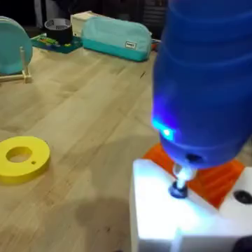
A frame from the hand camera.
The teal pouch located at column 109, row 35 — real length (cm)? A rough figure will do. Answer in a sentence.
The maximum extent of the teal pouch located at column 109, row 35 is roughly 22 cm.
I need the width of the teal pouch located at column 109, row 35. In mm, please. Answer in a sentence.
For the teal pouch located at column 109, row 35, the width is 101 mm.
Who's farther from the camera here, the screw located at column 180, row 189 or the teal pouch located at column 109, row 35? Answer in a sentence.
Ranking the screw located at column 180, row 189 and the teal pouch located at column 109, row 35 by depth, the farther comes out as the teal pouch.
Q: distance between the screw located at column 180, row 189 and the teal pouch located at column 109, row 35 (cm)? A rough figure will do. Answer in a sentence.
The actual distance between the screw located at column 180, row 189 and the teal pouch located at column 109, row 35 is close to 72 cm.
